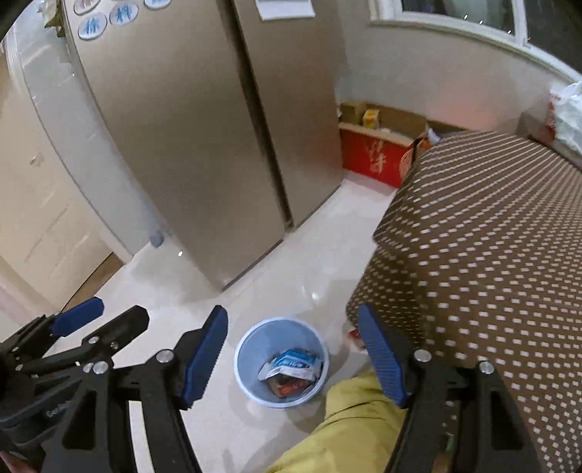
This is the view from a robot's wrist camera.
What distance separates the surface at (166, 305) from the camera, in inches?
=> Approximately 38.6 in.
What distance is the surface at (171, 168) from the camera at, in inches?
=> Estimated at 23.1 in.
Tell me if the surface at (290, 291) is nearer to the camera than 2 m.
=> yes
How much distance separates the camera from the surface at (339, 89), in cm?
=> It's roughly 125.6 cm from the lens.
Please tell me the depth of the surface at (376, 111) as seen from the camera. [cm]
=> Roughly 112.1 cm.
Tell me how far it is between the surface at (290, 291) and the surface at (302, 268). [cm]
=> Best guess: 11.8 cm.
